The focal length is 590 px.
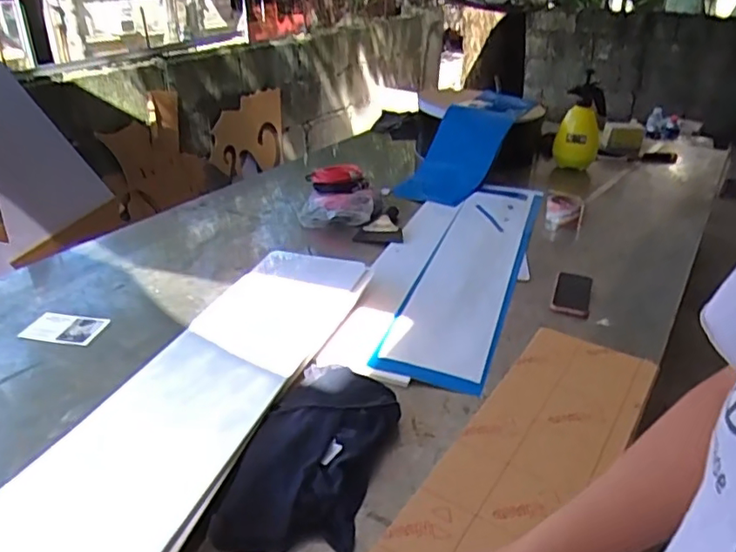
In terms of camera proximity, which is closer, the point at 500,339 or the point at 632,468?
the point at 632,468

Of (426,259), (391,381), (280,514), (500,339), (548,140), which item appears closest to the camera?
(280,514)

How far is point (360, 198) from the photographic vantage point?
154.4 cm

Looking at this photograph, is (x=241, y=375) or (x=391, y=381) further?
(x=391, y=381)

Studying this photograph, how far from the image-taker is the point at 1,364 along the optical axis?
104.7 centimetres

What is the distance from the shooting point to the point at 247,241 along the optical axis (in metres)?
1.493

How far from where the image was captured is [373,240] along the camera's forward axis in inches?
58.69

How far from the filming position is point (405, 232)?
1476 mm

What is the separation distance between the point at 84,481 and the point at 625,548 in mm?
612

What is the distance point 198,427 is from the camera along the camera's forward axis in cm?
77.0

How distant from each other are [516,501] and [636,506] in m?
0.313

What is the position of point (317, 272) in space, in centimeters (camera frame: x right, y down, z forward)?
(-10.9, -0.9, 127.5)

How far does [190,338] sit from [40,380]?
0.262m

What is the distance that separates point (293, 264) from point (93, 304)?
41.3 cm

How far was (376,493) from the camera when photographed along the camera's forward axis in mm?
754

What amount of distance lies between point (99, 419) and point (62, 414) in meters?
0.155

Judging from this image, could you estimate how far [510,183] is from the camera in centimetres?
184.2

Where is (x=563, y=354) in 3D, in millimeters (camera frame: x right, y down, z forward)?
(334, 135, 990)

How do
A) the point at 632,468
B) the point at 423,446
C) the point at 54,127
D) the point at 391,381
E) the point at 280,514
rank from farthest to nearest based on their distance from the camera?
the point at 54,127 > the point at 391,381 > the point at 423,446 > the point at 280,514 > the point at 632,468

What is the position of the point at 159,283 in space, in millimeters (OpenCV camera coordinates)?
(-454, 16, 1301)

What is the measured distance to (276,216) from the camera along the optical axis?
1564 mm

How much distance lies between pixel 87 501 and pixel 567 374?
0.710 metres

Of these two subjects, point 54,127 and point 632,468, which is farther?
point 54,127
